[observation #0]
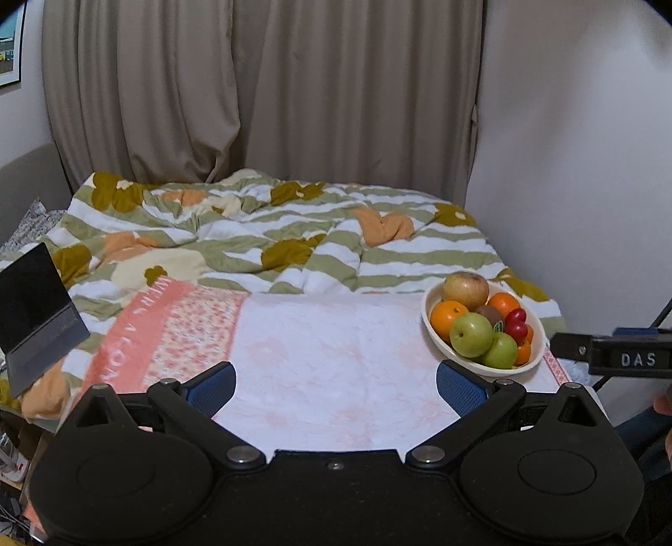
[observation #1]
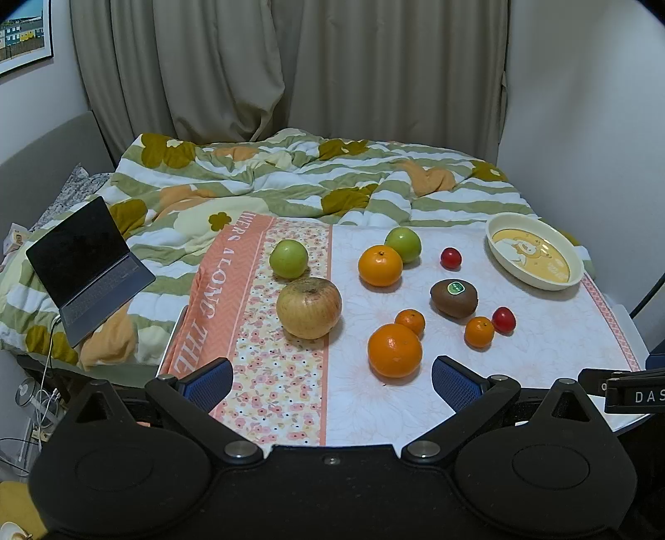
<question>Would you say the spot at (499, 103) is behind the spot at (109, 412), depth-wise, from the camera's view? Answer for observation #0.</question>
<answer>yes</answer>
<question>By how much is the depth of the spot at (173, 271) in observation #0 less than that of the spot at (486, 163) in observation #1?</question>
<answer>0.447 m</answer>
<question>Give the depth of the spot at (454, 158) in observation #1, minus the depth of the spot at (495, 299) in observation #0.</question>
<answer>0.797 m</answer>
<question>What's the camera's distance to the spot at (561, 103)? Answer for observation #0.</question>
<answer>0.689 m</answer>
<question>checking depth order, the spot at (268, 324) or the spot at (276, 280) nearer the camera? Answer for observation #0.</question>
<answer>the spot at (268, 324)</answer>
